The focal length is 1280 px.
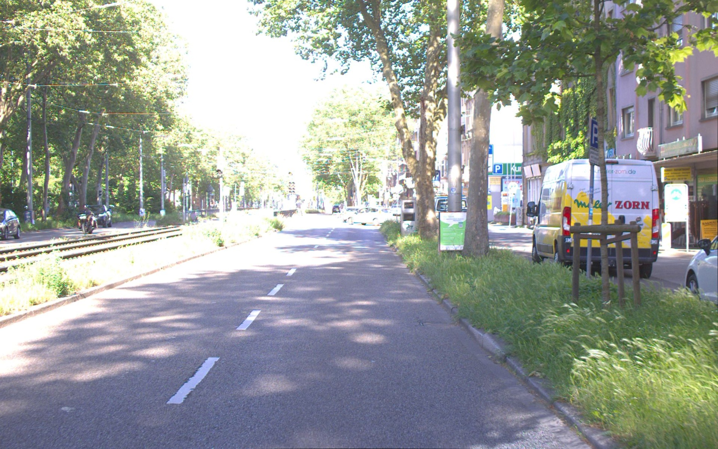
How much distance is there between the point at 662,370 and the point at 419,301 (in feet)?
39.9

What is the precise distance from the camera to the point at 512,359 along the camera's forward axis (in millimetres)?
12263

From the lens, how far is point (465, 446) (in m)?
8.05

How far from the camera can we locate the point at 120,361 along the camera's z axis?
1207 centimetres

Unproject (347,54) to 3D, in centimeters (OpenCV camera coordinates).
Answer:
(-32, -629, 4904)

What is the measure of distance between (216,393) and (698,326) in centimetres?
450

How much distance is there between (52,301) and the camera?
17943 millimetres

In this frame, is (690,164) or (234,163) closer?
(690,164)

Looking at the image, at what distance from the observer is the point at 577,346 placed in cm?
988

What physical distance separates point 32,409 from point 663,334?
17.8 feet

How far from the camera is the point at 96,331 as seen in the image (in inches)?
589

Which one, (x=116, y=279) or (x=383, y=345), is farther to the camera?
(x=116, y=279)

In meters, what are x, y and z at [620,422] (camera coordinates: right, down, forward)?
(1.67, 1.27, 8.10)

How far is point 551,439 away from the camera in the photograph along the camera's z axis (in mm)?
8203

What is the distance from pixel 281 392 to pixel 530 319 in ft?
10.2

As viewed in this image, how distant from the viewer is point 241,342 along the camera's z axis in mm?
13905

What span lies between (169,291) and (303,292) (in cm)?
225

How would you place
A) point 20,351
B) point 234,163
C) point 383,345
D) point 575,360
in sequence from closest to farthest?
1. point 575,360
2. point 20,351
3. point 383,345
4. point 234,163

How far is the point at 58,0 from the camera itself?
65.4m

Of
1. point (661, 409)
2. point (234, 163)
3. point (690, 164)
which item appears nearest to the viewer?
point (661, 409)

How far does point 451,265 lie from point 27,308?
11.3 m

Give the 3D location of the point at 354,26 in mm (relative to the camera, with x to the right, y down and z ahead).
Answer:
(-77, -7362, 48953)

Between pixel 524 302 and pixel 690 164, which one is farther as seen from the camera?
pixel 690 164
